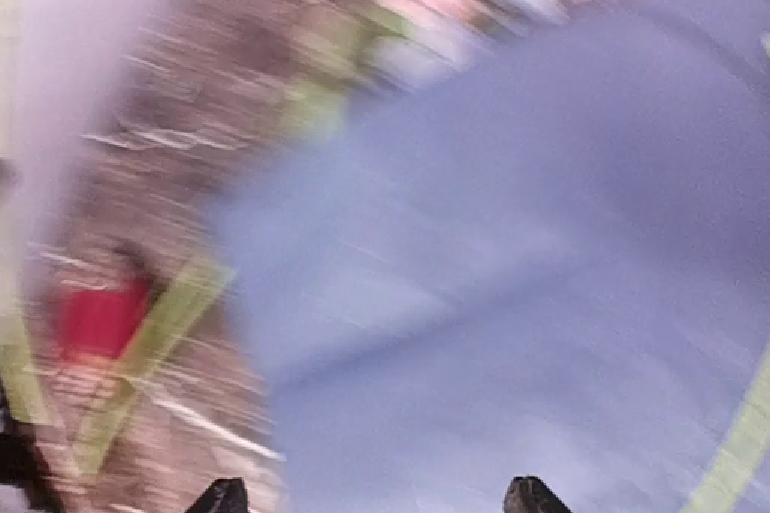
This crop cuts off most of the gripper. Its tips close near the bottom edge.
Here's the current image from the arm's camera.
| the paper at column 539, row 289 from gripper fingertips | 20.1 cm. |
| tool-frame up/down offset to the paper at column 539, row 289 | Down by 5.2 cm. |
